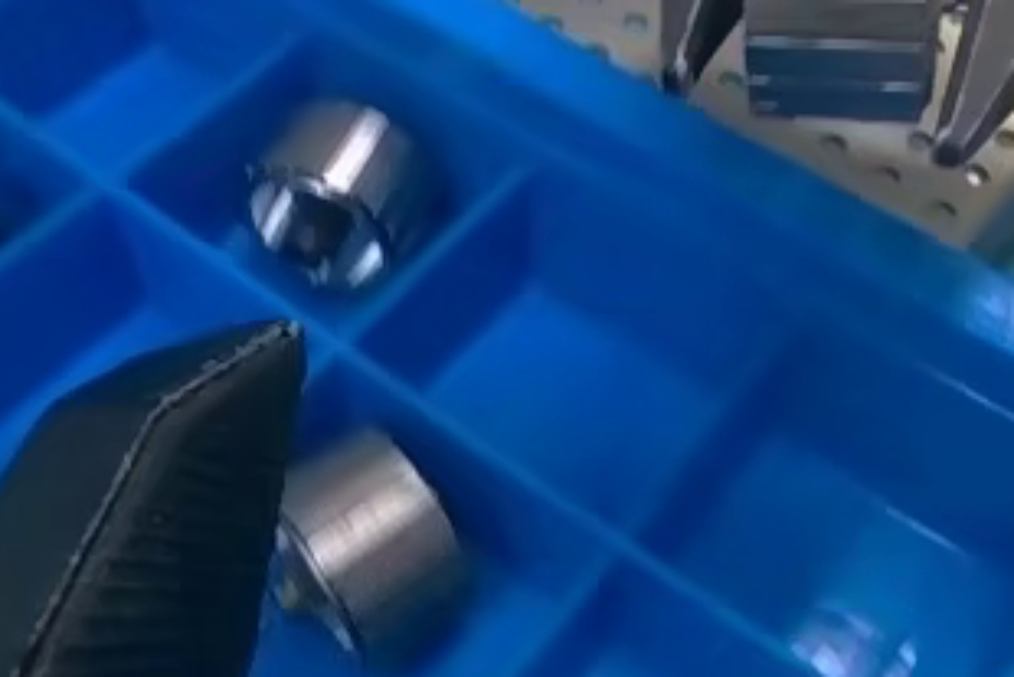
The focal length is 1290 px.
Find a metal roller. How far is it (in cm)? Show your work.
Location: (371, 567)
Opposite edges: (313, 459), (406, 646)
Size in pixels = √((406 - 313)² + (646 - 459)²) = 209 px
Real size ≈ 3.3 cm
Distance from the camera = focal length × real size / size in pixels = 1290 × 3.3 / 209 = 20.4 cm
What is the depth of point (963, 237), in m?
0.258
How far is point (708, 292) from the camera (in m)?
0.222
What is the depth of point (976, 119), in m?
0.148
